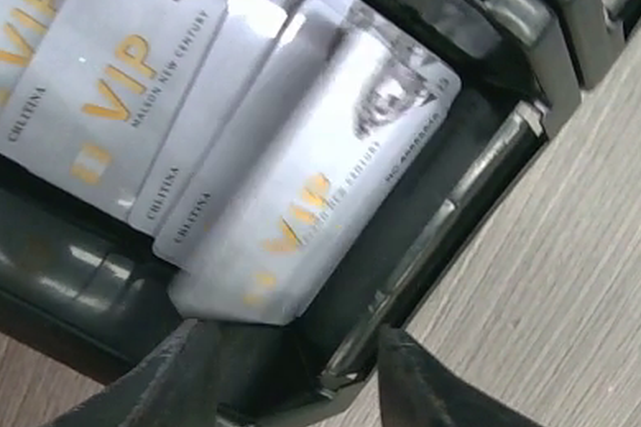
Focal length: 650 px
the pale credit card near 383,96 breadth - 3.7 centimeters.
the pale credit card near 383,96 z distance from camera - 18.6 centimeters.
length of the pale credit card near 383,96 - 9.8 centimeters.
